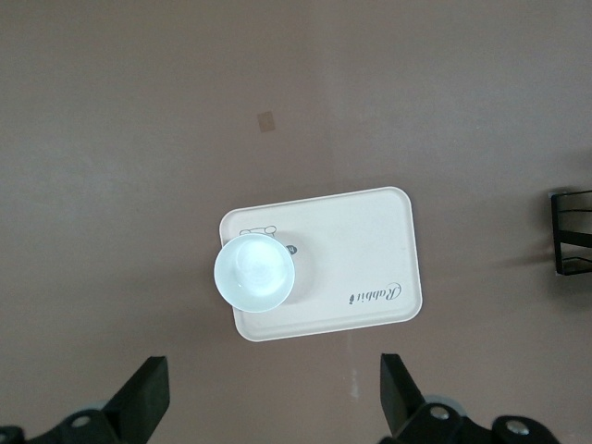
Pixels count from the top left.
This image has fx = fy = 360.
Determine if the end effector, advanced 70 centimeters along its pointing direction, would still be short of the white bowl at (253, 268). Answer yes or no.
no
Tell me if the white bowl is further right than the fingers. Answer yes or no.
no
